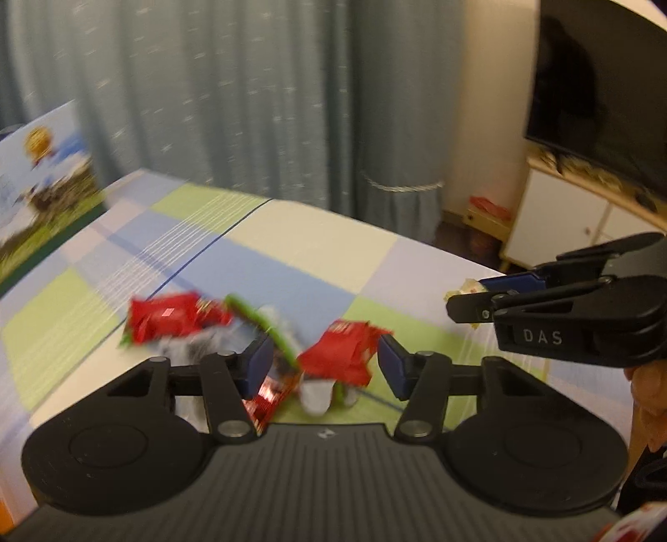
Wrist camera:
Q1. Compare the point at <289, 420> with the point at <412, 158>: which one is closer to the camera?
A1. The point at <289, 420>.

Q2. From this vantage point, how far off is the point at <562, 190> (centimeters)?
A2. 93.7 cm.

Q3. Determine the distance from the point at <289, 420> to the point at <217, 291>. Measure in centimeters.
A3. 14.2 cm.

